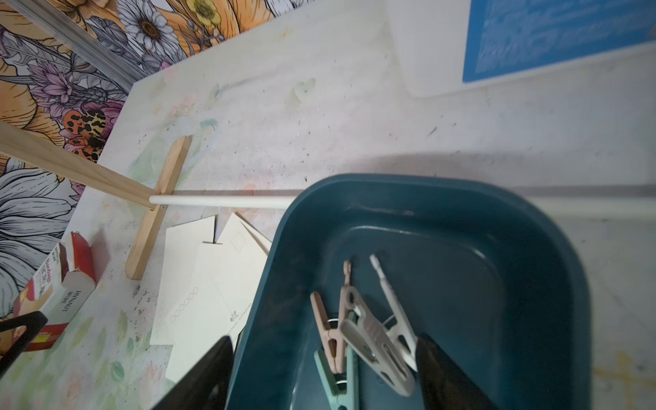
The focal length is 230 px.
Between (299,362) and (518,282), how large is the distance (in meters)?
0.17

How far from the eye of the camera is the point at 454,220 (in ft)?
0.51

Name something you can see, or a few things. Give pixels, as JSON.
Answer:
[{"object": "teal tray", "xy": [461, 185]}]

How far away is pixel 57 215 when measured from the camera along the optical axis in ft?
1.73

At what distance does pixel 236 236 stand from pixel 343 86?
0.22m

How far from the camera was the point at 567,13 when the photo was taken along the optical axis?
0.461 feet

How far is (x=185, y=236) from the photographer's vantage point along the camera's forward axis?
0.32 meters

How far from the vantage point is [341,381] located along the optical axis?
6.82 inches

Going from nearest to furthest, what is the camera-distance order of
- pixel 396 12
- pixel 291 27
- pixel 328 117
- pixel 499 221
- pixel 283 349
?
pixel 499 221
pixel 396 12
pixel 283 349
pixel 328 117
pixel 291 27

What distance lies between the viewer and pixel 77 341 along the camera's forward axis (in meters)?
0.36

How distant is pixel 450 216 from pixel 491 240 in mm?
30

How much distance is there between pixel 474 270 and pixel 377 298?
2.87 inches

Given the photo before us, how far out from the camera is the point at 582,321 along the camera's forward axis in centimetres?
9.2

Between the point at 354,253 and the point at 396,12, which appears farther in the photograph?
the point at 354,253

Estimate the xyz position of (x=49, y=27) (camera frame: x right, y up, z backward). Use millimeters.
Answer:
(-602, 386, -507)

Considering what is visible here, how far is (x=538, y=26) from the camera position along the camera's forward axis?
5.88 inches

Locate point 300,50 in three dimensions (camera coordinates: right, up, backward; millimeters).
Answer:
(-33, 231, -345)
